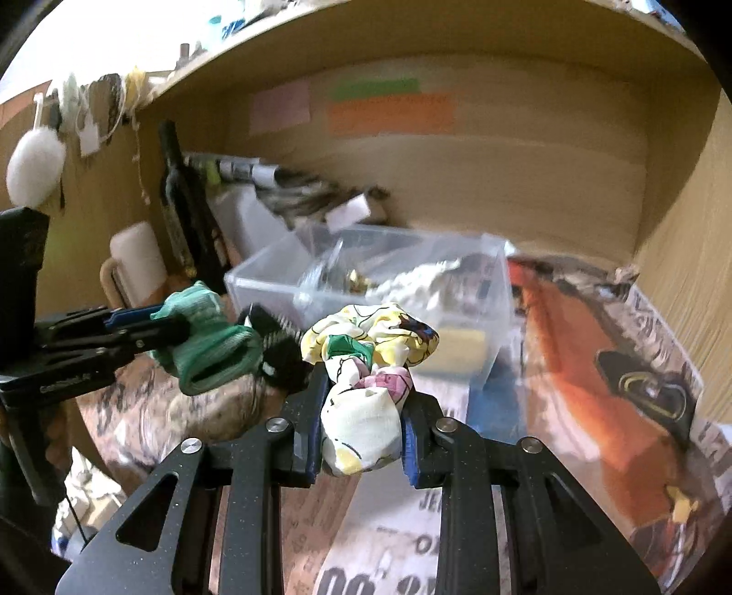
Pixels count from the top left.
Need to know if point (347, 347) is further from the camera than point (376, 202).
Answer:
no
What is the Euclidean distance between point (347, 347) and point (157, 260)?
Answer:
about 0.42m
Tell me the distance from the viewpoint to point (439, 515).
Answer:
about 0.13m
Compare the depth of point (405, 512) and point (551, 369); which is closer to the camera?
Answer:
point (405, 512)
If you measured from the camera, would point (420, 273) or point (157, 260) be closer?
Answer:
point (420, 273)
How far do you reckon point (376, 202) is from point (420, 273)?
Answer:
about 0.22m
